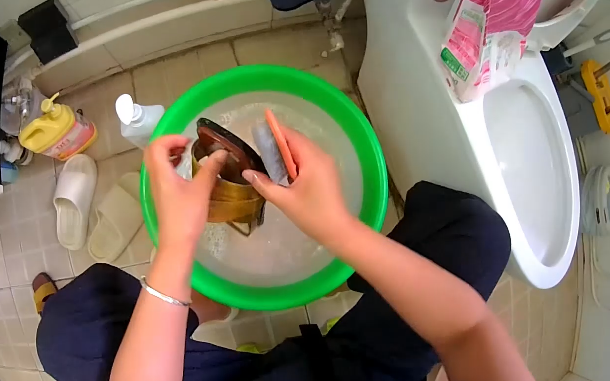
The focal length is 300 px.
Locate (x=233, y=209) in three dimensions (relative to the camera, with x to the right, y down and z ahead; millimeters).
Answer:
(-81, 22, 341)

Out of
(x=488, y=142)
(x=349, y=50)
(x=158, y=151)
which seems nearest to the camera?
(x=158, y=151)

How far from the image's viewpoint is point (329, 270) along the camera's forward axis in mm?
444

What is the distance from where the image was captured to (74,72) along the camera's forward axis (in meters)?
0.617

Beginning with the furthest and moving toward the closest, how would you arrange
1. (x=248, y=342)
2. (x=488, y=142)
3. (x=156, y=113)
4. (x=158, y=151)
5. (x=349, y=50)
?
(x=349, y=50) > (x=248, y=342) > (x=156, y=113) > (x=488, y=142) > (x=158, y=151)

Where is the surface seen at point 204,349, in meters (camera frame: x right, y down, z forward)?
(-0.154, 0.267, 0.432)

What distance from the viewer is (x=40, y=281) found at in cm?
58.1

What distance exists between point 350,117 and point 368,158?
0.235 feet

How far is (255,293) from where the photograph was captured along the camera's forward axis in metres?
0.423

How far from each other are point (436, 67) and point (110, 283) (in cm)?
58.7

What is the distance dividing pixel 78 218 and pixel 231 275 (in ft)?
1.512

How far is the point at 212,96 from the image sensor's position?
42.4 centimetres

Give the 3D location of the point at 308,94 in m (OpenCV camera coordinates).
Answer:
(0.009, -0.148, 0.452)

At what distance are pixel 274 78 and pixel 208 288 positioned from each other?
328 mm

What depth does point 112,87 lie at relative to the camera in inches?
27.75

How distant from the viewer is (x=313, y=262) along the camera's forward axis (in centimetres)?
54.9

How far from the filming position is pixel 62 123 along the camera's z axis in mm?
503

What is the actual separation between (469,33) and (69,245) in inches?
38.04

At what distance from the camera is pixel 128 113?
426 millimetres

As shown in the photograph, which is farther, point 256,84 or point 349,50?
point 349,50

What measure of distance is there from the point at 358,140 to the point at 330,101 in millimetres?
78

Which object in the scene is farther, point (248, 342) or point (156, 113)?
point (248, 342)
